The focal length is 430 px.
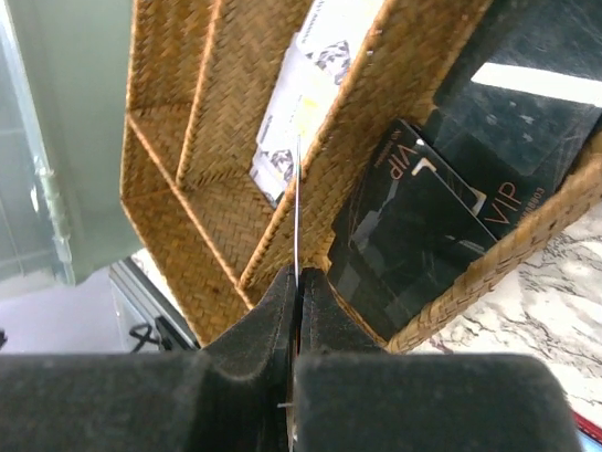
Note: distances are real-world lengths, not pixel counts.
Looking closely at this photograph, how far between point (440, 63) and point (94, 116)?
0.313 metres

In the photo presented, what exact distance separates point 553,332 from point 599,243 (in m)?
0.047

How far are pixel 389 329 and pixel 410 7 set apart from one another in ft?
0.566

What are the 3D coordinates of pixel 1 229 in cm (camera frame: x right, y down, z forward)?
(-25.5, 0.3, 37.9)

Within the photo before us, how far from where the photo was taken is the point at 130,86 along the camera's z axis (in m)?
0.306

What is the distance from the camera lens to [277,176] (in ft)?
0.954

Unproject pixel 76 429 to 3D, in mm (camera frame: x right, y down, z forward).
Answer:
(-16, 14, 31)

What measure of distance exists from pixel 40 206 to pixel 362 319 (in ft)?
0.983

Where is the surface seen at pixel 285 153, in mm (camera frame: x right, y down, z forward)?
(-10, -46, 276)

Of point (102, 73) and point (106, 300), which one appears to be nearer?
point (102, 73)

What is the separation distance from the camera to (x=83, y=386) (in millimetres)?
33

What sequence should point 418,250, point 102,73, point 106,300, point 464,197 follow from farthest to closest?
point 106,300 → point 102,73 → point 418,250 → point 464,197

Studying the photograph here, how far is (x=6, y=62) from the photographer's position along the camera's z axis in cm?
34.4

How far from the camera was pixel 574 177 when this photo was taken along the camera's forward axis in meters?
0.106

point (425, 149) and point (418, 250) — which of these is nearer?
point (425, 149)

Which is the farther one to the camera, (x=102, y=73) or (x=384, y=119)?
(x=102, y=73)

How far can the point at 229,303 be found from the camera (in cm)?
37.0

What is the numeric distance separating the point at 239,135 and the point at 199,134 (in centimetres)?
3.2

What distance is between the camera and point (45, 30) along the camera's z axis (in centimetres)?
33.8

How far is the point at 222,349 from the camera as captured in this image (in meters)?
0.082

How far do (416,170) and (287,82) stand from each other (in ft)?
0.332

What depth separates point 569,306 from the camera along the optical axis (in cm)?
17.8

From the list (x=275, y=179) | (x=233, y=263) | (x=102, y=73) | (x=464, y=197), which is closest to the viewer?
(x=464, y=197)
